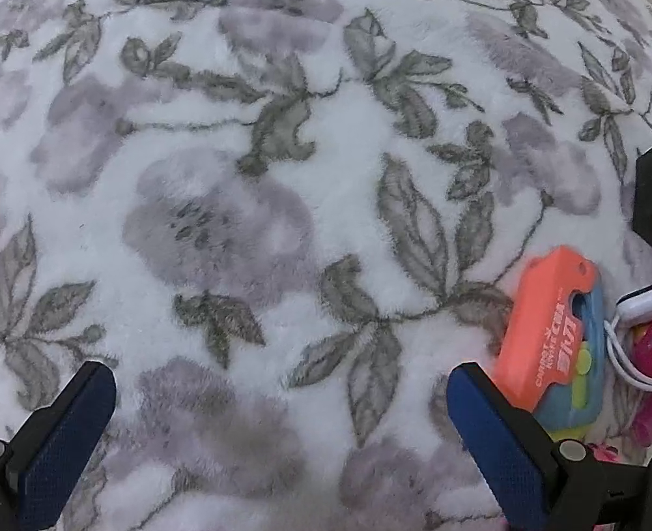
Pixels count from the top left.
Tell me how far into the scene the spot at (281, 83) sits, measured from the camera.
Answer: Roughly 16 cm.
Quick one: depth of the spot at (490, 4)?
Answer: Roughly 20 cm from the viewpoint.
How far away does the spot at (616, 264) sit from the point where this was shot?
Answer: 17 cm, roughly.
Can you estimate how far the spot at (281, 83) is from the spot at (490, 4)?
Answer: Estimated: 15 cm.
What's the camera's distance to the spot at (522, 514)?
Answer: Roughly 7 cm from the viewpoint.
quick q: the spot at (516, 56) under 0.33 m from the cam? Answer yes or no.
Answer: Yes
